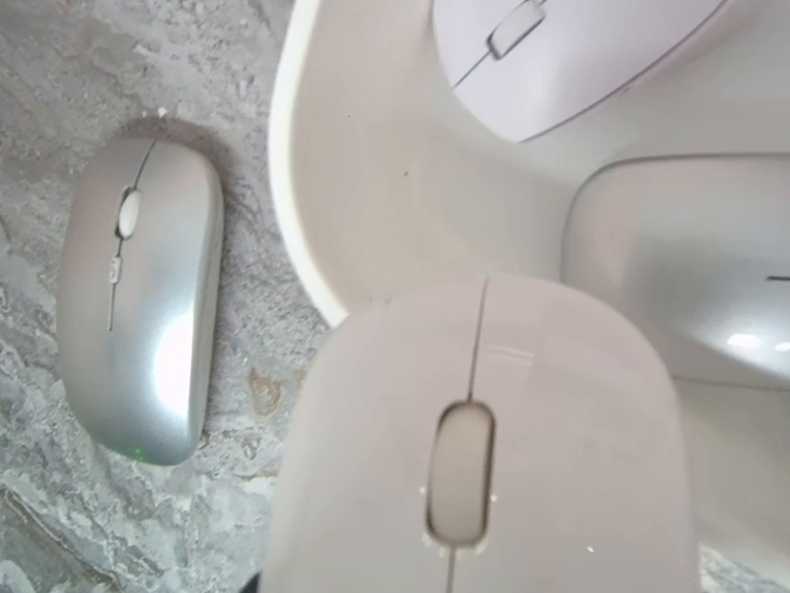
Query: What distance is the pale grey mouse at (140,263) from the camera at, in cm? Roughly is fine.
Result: Around 19 cm.
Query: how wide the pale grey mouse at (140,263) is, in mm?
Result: Around 57 mm.
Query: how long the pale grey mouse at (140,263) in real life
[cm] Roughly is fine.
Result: Around 11 cm.
